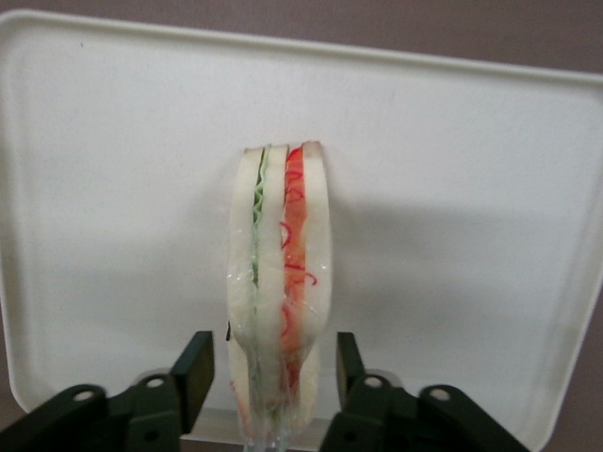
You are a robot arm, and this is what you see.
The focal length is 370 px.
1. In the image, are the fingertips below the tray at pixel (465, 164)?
Yes.
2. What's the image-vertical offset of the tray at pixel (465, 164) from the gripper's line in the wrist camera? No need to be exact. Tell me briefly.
Approximately 82 mm up.
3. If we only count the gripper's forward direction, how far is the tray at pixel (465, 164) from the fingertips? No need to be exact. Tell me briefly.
72 mm.
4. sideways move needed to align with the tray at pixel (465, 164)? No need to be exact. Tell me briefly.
Best guess: 111 mm to the right.
